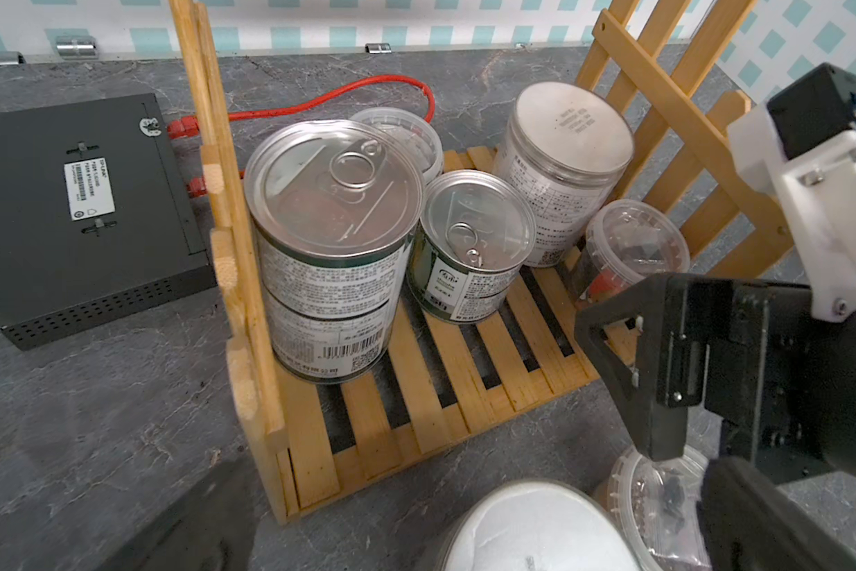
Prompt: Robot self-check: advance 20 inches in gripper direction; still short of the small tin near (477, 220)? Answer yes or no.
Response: no

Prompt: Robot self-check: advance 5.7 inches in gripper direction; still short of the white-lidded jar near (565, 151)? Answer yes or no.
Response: yes

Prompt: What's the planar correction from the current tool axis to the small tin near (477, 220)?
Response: 0.1 inches to the right; 1.6 inches down

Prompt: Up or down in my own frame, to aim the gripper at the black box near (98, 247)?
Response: down

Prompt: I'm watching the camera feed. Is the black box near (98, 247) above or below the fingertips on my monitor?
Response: above

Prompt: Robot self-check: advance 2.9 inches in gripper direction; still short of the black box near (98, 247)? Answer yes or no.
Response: yes

